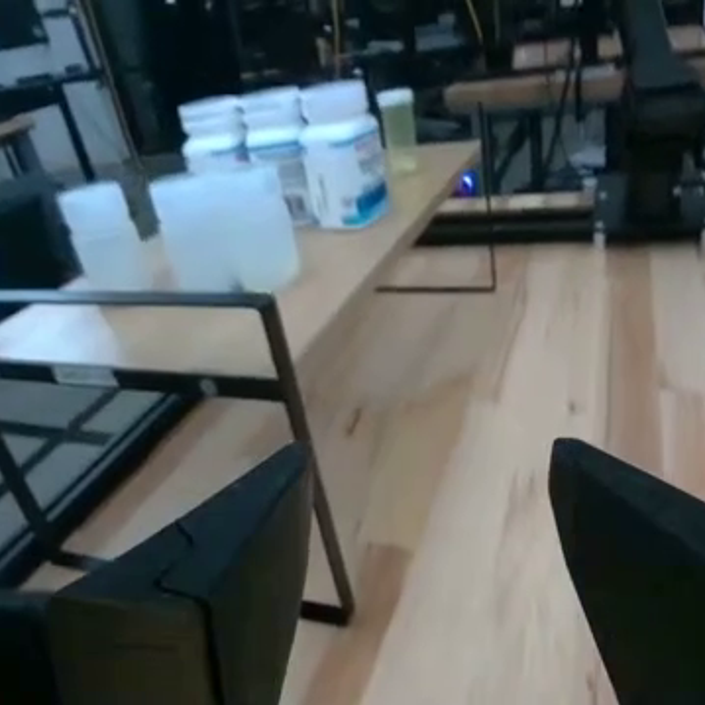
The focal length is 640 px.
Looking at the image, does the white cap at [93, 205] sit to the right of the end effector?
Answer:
no
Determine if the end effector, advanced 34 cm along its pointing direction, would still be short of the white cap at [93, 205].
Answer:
no
